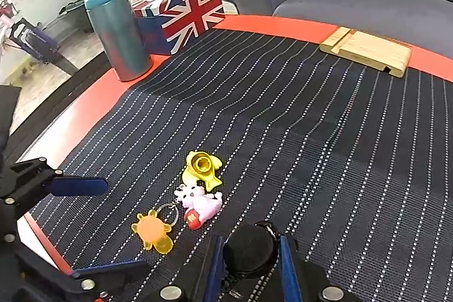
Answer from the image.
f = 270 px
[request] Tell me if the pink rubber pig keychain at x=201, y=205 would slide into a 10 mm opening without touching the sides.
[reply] no
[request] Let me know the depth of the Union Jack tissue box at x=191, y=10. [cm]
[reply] 40.6
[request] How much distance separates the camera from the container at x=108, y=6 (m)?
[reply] 0.290
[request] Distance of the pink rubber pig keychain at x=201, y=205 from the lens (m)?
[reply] 0.220
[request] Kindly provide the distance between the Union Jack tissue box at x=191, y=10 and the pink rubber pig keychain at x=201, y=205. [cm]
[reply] 36.9
